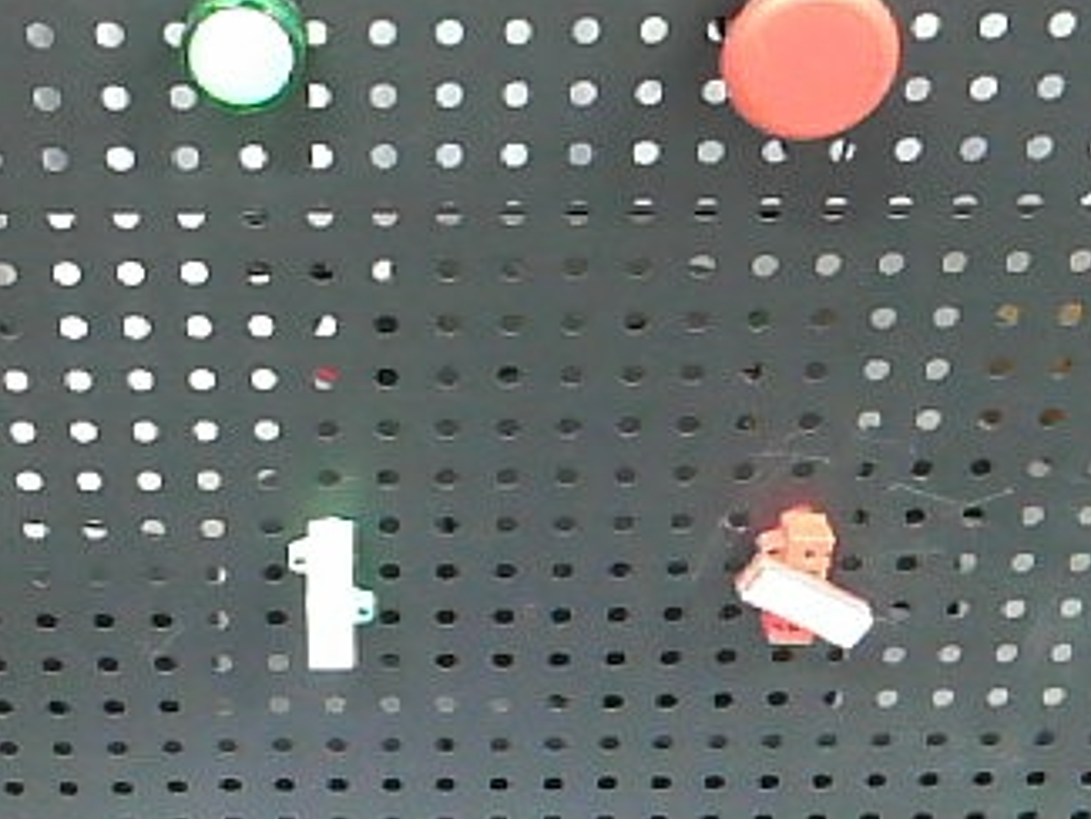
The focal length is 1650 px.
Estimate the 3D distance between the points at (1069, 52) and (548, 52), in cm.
12.4
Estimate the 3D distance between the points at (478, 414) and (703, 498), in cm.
6.6
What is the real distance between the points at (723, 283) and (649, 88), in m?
0.056
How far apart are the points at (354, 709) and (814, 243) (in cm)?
19.0
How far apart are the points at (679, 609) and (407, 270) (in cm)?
13.1
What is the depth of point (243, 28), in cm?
36.9
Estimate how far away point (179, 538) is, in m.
0.447
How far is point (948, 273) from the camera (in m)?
0.415
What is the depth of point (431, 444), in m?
0.434
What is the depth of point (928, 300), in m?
0.418
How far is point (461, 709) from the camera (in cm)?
47.6
